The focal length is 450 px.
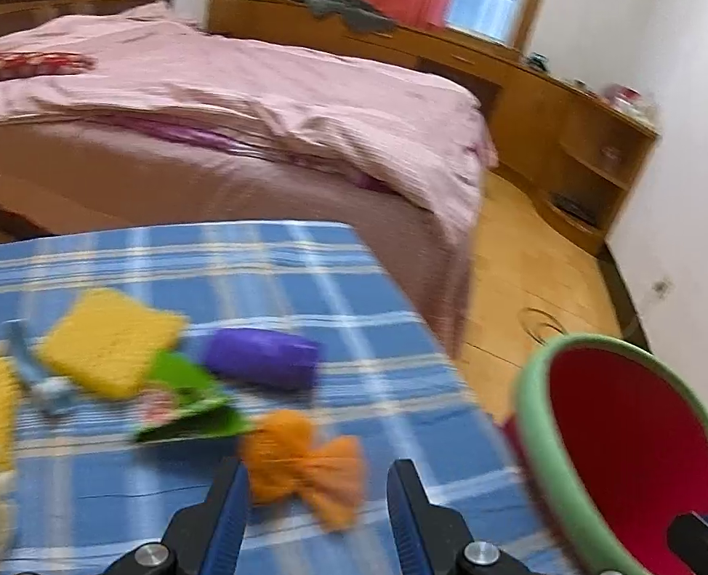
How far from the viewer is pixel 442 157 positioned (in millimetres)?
833

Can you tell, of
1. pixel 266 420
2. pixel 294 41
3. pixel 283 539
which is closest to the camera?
pixel 283 539

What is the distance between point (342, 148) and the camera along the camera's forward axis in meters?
0.79

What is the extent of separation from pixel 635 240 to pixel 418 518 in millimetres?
2241

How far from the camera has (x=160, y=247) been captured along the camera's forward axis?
1.177ft

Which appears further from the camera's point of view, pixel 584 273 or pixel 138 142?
pixel 584 273

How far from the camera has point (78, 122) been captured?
2.944 feet

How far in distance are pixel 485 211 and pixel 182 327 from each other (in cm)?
221.3

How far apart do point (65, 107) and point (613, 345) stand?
3.948 ft

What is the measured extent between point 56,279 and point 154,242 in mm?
94

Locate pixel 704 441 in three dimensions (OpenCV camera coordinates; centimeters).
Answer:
(33.7, 12.7, 30.8)

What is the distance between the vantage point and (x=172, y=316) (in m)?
0.28

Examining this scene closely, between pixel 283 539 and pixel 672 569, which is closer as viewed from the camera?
pixel 283 539

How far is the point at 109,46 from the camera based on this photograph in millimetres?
1564

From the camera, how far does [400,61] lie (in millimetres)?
2809

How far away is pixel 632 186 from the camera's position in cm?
204.8

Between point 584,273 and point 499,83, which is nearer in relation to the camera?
point 584,273

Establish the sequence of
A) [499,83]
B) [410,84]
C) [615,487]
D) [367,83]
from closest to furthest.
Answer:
1. [615,487]
2. [367,83]
3. [410,84]
4. [499,83]

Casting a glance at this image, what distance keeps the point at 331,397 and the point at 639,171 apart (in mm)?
2439

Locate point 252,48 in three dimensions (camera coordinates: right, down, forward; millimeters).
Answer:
(-464, -1186, 1929)

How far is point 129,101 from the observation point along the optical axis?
2.933ft

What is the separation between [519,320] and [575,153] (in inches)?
55.94

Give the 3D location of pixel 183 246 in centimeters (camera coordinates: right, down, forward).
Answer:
(-14.6, -3.8, 36.7)
